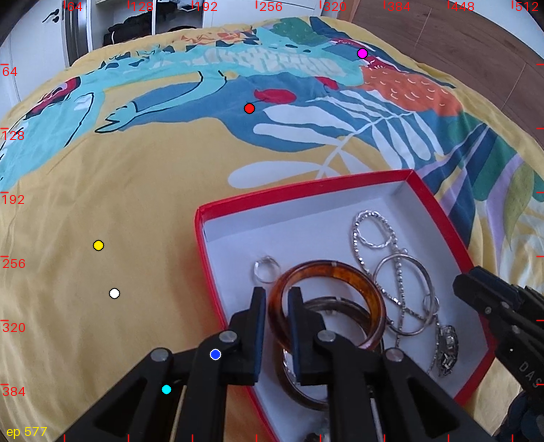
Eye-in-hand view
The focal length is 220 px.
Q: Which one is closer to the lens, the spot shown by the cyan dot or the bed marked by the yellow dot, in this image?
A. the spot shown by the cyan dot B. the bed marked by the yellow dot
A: A
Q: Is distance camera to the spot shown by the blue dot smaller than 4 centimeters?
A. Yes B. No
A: B
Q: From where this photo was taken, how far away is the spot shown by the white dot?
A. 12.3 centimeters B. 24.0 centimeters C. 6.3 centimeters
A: A
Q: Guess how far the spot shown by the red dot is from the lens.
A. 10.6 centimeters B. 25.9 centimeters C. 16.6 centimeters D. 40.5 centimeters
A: B
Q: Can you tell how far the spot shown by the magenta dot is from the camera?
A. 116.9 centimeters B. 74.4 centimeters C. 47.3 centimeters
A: C
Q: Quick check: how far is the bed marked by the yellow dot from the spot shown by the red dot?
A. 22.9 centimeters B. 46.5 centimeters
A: A
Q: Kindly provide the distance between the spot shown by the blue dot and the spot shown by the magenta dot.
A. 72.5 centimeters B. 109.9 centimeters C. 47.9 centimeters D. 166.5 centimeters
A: A
